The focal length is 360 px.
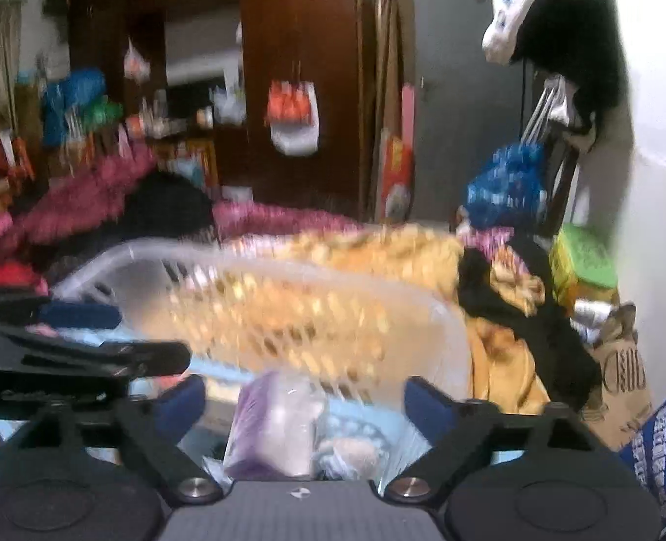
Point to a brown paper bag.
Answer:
[624, 373]

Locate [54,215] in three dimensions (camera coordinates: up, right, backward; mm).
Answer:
(206, -939, -969)

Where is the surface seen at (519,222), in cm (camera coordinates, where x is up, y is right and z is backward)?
(18.6, 69.7, -122.9)

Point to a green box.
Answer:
(584, 261)

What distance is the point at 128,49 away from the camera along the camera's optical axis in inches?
85.41

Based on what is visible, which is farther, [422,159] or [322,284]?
[422,159]

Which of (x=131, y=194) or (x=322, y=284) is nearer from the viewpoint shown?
(x=322, y=284)

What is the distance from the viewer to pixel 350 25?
178.6 cm

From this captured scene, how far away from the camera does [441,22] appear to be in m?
1.850

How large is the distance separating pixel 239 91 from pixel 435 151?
1448mm

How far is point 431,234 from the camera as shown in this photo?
1.119m

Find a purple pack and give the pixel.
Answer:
[271, 427]

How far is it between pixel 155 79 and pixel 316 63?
154.9 cm

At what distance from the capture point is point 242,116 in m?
2.288

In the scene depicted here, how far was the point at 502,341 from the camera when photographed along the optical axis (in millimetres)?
709

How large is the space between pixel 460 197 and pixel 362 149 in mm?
751

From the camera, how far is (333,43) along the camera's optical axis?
1866 mm

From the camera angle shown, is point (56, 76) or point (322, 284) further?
point (56, 76)

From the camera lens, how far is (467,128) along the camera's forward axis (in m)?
2.158

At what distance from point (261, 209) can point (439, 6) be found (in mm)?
1854
